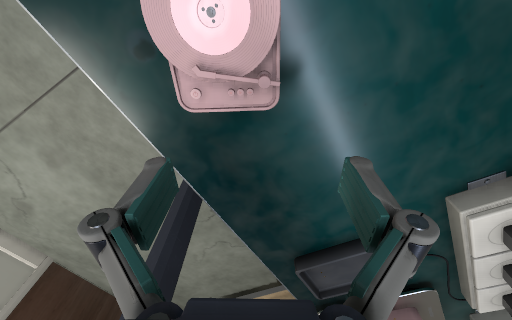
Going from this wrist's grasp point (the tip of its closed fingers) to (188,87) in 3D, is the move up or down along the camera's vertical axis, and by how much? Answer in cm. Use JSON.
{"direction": "up", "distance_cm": 6.7}

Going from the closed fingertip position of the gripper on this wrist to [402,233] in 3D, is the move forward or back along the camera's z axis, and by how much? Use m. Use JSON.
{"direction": "back", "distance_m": 0.052}

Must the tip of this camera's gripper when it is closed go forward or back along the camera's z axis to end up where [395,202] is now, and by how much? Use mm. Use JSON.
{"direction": "back", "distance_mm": 38}

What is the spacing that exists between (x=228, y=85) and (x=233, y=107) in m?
0.019

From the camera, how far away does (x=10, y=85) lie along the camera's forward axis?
1006 mm

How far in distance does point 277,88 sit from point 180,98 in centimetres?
8.1

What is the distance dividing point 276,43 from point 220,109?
6.8cm

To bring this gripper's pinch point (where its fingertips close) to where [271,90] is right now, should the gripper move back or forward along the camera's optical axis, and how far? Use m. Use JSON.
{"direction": "forward", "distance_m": 0.052}

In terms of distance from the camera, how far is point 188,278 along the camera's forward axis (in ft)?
6.025

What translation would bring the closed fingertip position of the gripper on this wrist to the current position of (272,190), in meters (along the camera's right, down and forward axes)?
(0.021, 0.032, 0.164)

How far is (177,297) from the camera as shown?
201.2 cm

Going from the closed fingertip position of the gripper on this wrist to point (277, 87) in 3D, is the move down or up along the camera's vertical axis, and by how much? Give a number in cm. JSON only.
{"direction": "up", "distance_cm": 6.6}

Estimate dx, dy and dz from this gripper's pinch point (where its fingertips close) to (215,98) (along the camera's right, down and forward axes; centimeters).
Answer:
(-3.5, -5.9, 5.7)

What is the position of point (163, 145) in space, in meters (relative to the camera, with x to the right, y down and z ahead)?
(-0.106, -0.017, 0.267)

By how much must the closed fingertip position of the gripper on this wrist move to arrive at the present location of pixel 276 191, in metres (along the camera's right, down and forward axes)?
(0.026, 0.033, 0.165)

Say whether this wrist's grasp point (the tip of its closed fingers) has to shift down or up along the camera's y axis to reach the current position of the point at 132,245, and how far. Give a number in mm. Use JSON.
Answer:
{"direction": "down", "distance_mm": 23}

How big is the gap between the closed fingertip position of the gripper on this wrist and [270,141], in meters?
0.128

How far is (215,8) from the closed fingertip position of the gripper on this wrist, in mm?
112

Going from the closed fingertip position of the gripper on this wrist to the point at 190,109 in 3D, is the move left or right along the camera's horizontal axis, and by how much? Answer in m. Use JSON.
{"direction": "left", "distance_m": 0.057}

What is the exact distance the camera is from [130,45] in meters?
0.209
